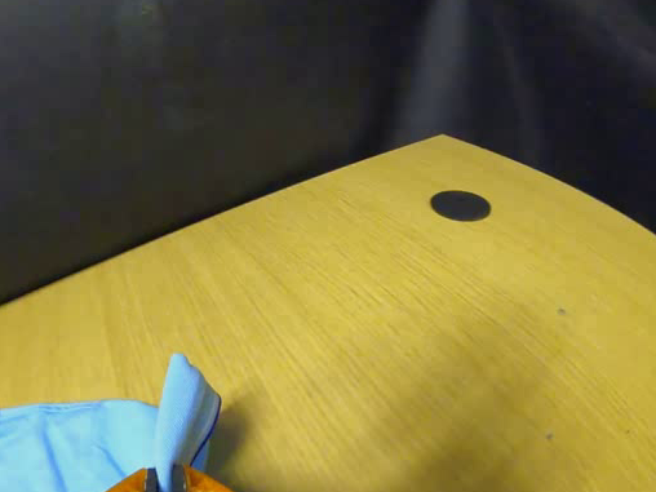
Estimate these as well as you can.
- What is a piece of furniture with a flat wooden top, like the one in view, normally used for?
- Holding things or working on
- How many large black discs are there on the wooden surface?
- There is one large black disc.
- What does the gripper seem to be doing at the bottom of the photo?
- Handling light blue fabric
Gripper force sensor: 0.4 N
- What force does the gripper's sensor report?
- 0.4 N
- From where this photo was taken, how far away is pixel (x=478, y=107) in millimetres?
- 593 mm
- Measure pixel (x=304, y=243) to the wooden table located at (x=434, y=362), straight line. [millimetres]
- 148 mm
